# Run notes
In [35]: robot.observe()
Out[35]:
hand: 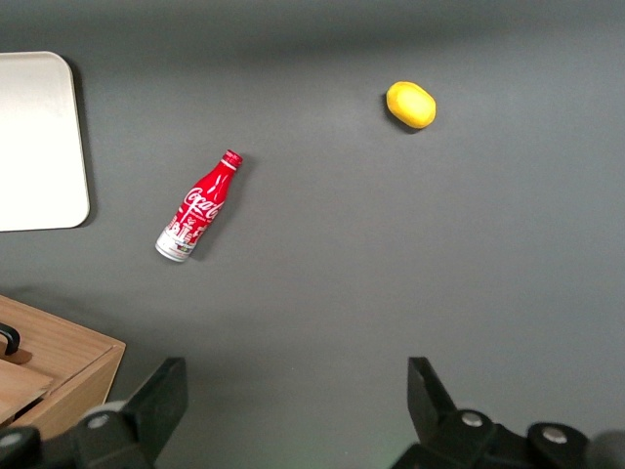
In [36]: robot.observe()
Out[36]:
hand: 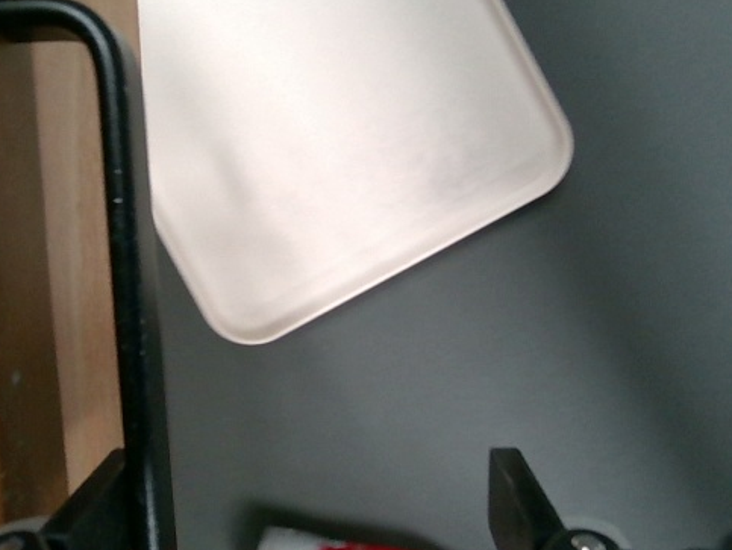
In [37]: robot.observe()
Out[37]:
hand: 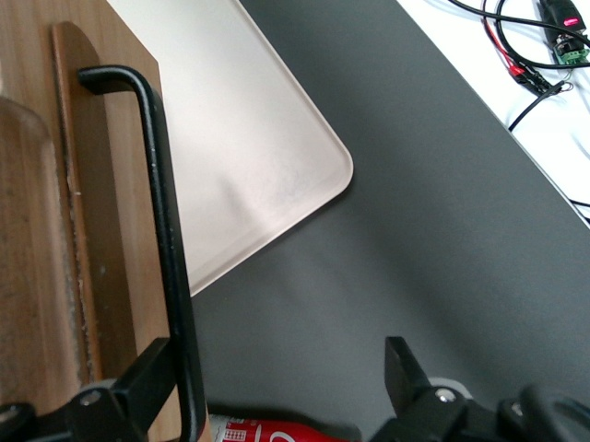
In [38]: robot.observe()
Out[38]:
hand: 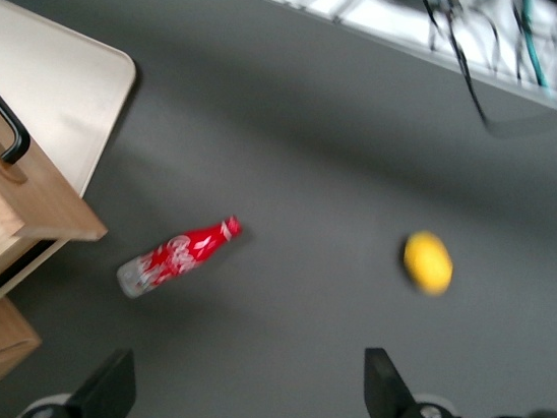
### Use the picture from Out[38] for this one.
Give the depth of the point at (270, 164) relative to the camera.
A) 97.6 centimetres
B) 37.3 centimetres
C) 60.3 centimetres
C)

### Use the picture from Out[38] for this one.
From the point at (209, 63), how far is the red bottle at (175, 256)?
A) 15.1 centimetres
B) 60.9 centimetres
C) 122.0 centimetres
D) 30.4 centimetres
D)

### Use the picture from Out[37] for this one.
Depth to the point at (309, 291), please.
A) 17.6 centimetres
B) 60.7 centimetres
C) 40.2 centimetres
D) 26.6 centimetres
C)

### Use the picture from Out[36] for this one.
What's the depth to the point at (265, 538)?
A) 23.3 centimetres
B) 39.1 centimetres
B)

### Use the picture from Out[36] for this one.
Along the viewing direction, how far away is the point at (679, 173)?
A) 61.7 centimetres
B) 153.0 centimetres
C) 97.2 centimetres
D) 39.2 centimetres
D)

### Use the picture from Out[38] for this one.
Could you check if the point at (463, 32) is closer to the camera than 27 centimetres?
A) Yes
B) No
B)

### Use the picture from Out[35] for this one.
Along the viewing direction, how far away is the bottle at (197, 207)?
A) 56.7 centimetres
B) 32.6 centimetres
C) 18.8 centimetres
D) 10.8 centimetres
A)

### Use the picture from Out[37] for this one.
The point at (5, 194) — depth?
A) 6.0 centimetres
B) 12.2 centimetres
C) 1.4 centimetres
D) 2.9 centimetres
B)

